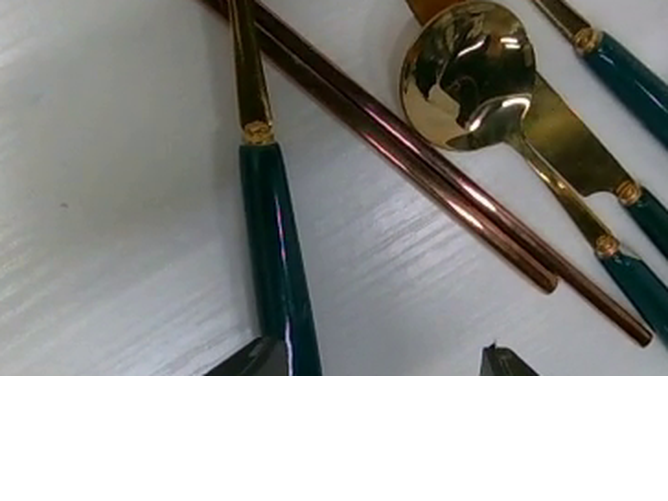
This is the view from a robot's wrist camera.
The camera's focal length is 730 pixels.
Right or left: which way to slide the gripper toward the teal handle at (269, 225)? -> Left!
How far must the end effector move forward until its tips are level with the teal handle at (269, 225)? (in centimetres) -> 4.5 cm along the approach axis.
